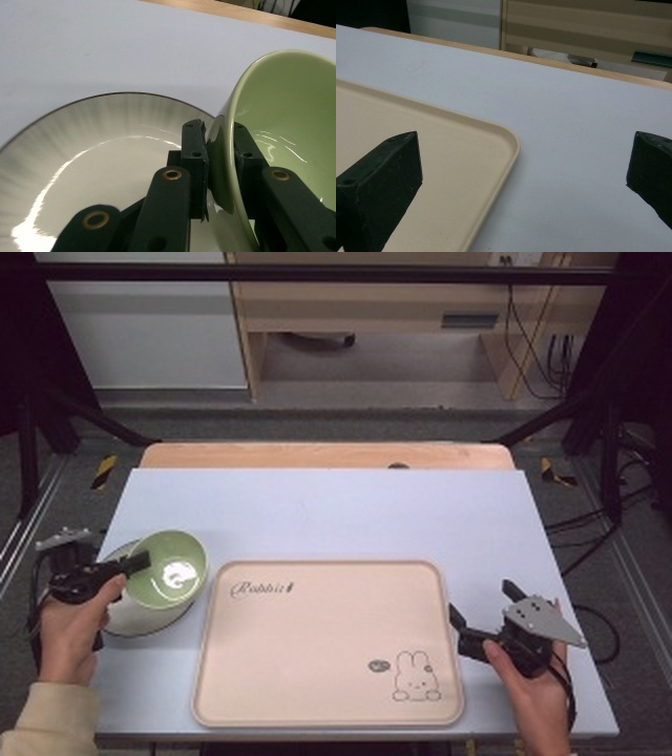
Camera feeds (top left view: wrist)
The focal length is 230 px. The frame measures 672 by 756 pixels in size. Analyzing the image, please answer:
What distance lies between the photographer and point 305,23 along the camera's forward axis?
504mm

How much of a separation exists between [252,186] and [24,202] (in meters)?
0.13

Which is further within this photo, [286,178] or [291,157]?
[291,157]

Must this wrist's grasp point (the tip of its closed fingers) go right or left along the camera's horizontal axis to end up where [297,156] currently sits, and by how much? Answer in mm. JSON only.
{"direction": "right", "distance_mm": 72}

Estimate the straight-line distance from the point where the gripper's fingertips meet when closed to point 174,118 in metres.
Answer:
0.08

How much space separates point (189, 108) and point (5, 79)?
0.15 metres

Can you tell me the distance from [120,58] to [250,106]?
0.513ft

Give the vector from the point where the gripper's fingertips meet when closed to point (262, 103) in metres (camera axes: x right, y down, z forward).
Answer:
(0.037, -0.021, 0.023)

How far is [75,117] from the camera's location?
0.16 metres

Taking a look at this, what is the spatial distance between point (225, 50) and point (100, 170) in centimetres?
23.3

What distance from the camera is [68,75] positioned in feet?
0.69

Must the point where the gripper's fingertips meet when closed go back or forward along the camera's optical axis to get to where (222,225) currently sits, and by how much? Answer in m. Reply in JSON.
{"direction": "back", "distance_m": 0.032}

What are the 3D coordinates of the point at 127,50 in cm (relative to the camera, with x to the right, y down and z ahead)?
(-4.3, -8.1, 25.0)

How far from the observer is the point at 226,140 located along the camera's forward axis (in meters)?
0.08

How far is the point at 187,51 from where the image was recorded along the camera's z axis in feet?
0.92

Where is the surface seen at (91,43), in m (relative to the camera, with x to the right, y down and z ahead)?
(-0.078, -0.084, 0.240)

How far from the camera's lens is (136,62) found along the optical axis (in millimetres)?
243

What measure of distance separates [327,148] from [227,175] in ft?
0.37

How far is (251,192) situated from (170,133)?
12.1cm

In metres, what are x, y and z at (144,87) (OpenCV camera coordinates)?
(-0.022, -0.037, 0.226)

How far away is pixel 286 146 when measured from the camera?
0.16 metres

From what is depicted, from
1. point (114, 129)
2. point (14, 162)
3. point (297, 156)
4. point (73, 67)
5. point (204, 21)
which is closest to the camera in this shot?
point (14, 162)

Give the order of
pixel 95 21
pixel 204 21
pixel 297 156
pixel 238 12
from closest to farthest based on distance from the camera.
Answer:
1. pixel 297 156
2. pixel 95 21
3. pixel 204 21
4. pixel 238 12

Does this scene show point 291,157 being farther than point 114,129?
No

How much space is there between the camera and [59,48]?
22.4cm

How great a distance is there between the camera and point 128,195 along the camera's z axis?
0.16 metres

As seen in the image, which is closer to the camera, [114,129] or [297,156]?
[297,156]
